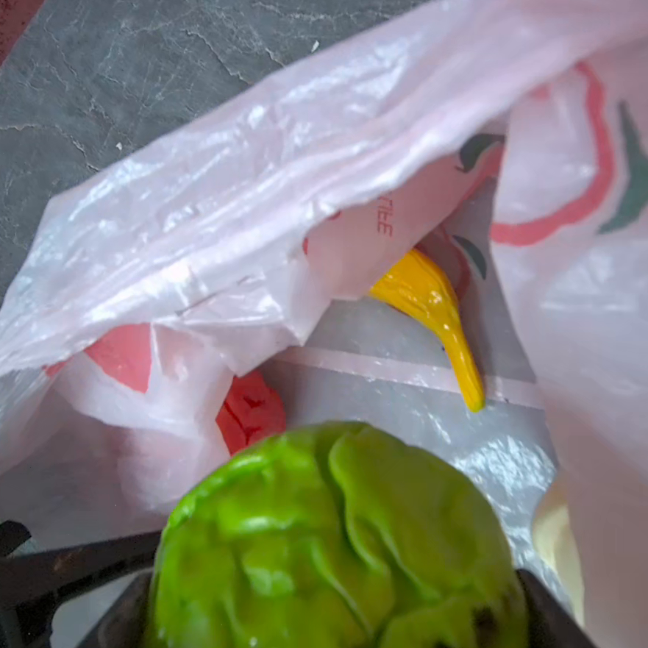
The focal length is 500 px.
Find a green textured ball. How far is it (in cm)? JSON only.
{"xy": [335, 643], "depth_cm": 6.7}
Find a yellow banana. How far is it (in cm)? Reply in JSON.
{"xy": [414, 287], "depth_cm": 22.3}
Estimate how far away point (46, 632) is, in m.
0.152
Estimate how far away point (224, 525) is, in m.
0.078
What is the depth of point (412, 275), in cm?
22.3
